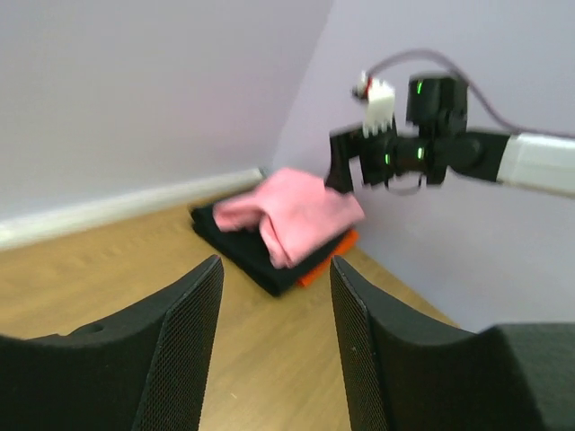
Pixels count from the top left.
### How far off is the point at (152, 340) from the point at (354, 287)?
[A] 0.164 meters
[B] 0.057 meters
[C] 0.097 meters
[B]

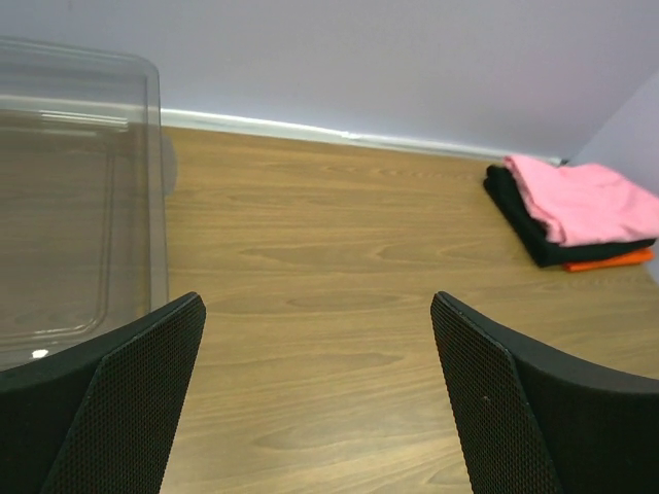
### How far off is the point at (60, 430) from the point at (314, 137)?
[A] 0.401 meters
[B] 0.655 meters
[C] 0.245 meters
[B]

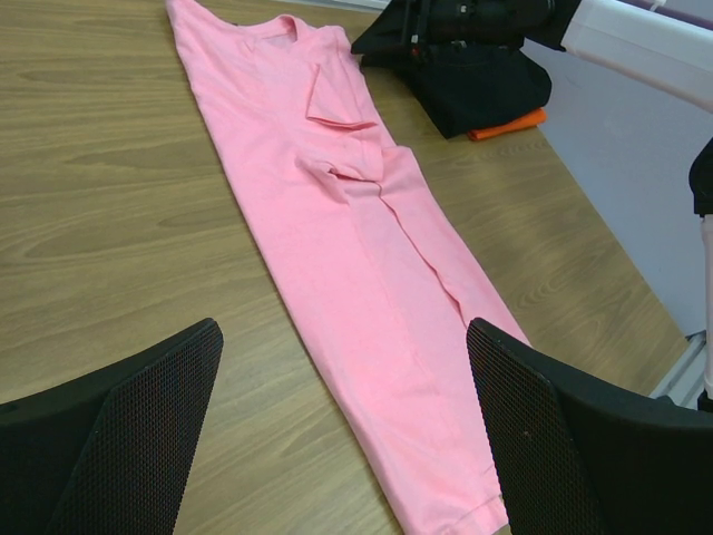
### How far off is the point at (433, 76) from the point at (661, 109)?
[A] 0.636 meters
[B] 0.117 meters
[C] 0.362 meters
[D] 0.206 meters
[C]

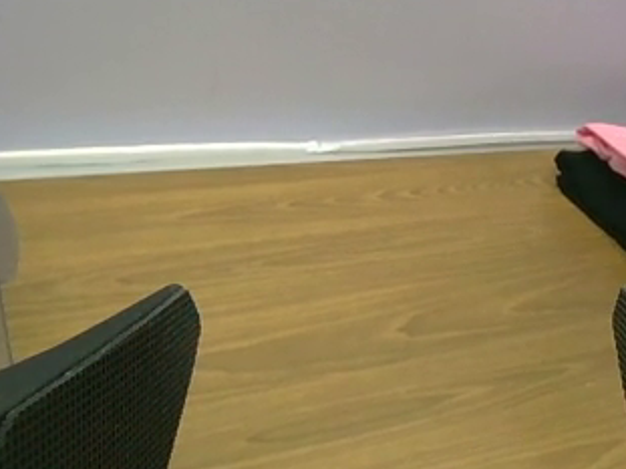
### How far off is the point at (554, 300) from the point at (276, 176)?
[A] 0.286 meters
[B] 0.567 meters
[A]

